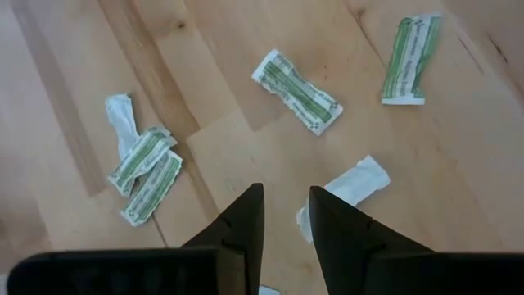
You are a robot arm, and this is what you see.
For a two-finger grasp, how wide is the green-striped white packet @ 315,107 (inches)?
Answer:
0.7in
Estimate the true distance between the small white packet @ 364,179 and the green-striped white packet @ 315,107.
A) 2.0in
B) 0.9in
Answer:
A
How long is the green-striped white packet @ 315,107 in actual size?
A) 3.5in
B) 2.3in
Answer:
B
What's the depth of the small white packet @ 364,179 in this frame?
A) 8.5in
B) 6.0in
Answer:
B
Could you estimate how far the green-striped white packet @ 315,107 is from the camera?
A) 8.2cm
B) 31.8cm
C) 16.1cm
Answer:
C
